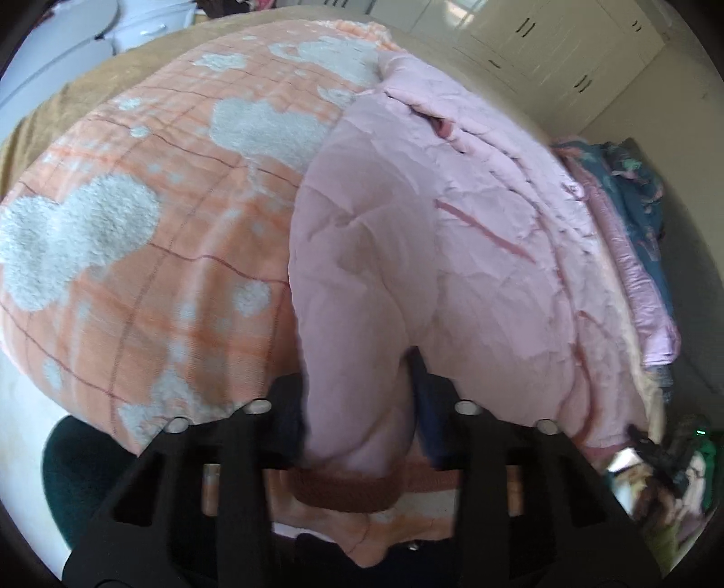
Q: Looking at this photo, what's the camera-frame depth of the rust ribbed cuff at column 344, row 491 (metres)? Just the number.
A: 0.075
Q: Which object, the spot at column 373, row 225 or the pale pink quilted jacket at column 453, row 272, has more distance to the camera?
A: pale pink quilted jacket at column 453, row 272
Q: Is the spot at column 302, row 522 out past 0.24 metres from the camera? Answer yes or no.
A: No.
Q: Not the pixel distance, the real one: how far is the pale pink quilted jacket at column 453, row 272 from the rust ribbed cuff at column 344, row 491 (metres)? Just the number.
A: 0.140
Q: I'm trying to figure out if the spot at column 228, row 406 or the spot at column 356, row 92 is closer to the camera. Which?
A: spot at column 228, row 406
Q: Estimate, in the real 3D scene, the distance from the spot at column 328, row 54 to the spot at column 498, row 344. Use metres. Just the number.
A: 0.500
